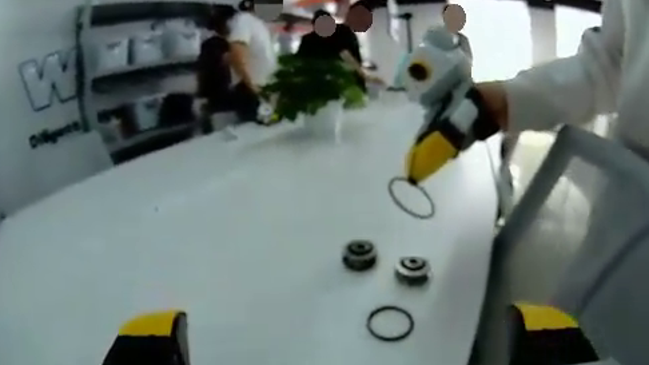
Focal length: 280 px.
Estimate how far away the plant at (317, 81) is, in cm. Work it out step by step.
Actual size ≈ 32.6 cm
Edges: (262, 93), (355, 74)
Size in pixels = sqrt((355 - 262)^2 + (93 - 74)^2) = 95 px
Depth = focal length * actual size / size in pixels = 280 * 32.6 / 95 = 96.1 cm
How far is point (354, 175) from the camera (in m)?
0.626
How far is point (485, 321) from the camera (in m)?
0.242
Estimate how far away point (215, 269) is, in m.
0.331
